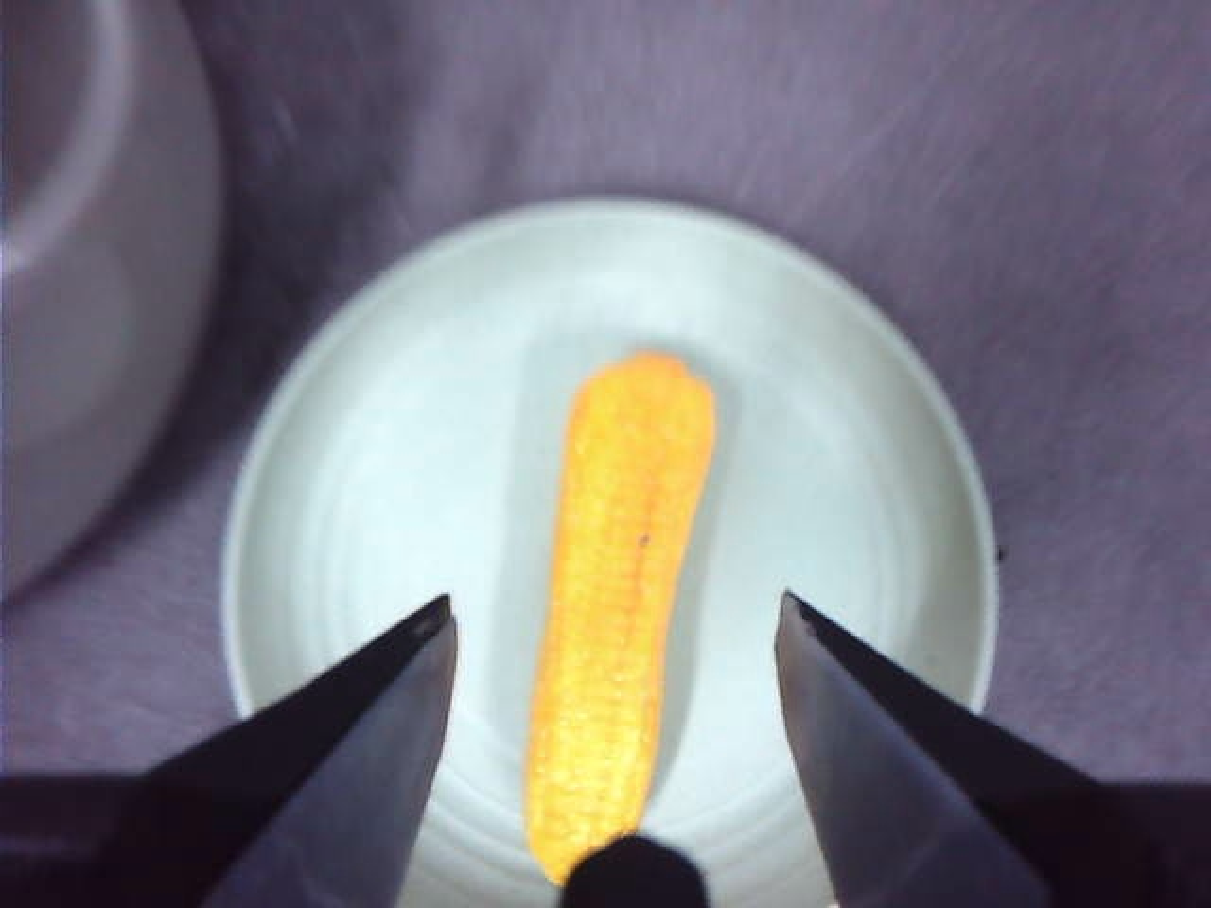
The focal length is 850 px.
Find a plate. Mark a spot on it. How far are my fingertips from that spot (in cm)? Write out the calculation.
Where the fingertips would meet: at (620, 616), depth ≈ 13.4 cm
Plate: at (833, 437), depth ≈ 24.7 cm
Ahead = object depth − fingertip depth = 24.7 − 13.4 = 11.3 cm
Right of the fingertips ≈ 6.2 cm
Down from the fingertips ≈ -3.0 cm
Distance = √(ahead² + right² + down²) = √(11.3² + 6.2² + (-3.0)²) = 13.2 cm
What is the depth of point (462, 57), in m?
0.270
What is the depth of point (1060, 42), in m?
0.270
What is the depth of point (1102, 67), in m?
0.269
